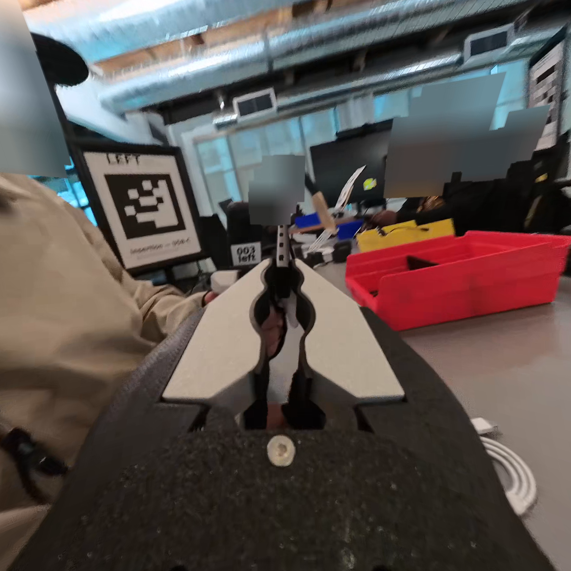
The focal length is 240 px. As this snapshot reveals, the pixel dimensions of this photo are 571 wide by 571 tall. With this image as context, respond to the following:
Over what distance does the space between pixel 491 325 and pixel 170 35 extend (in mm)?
3493

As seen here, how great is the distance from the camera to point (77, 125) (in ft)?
9.570

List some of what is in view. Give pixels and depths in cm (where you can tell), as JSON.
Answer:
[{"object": "table", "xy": [494, 371], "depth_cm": 27.6}, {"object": "grey hub", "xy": [283, 247], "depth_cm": 14.1}, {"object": "white usb-c cable", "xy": [509, 482]}]

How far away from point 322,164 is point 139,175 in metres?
3.605

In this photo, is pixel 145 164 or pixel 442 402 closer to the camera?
pixel 442 402

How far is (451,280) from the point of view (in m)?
0.363

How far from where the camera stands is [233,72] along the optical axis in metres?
2.959

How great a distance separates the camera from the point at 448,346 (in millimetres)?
333

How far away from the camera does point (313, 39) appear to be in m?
2.744

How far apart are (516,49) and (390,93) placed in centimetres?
187.3

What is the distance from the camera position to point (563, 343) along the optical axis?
293 millimetres

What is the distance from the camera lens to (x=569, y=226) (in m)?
0.466

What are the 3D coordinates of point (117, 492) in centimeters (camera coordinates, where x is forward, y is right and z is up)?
(4.4, -3.1, -3.8)

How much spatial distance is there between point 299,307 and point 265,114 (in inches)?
197.50

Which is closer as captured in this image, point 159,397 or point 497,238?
point 159,397

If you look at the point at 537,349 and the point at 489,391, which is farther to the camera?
the point at 537,349

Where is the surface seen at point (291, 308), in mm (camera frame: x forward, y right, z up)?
(198, 5, -19)

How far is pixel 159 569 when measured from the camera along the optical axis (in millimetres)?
36
